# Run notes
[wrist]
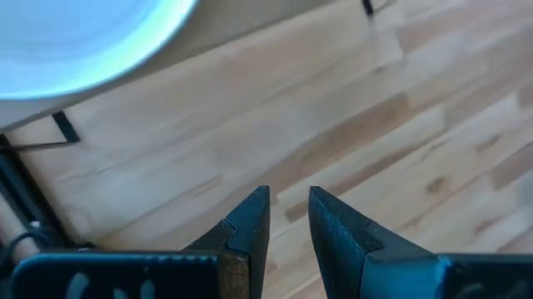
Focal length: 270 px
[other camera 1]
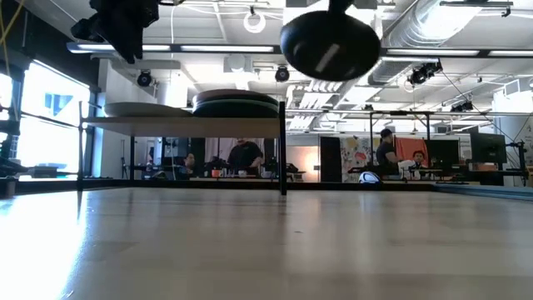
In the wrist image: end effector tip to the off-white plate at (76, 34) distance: 6.1 inches
